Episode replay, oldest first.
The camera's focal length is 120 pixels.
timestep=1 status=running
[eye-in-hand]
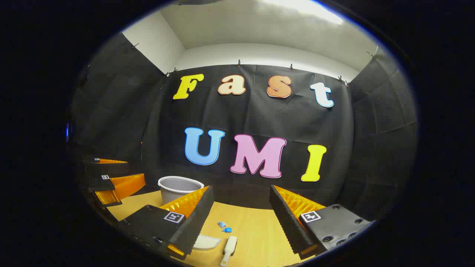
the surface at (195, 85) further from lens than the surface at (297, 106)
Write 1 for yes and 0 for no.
1
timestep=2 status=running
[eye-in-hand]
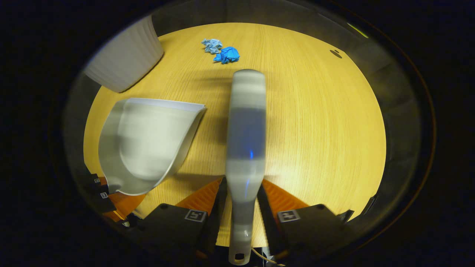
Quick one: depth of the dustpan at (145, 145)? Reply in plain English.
The dustpan at (145, 145) sits about 0.158 m away.
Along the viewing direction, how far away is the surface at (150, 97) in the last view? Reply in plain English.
Roughly 0.172 m from the viewpoint.
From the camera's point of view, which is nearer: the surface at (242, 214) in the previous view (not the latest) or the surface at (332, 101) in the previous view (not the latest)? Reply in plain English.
The surface at (242, 214) in the previous view (not the latest), it seems.
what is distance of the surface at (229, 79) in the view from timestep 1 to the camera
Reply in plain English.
It's roughly 0.894 m from the lens.
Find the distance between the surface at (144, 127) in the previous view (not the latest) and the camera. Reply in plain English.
Around 0.828 m.
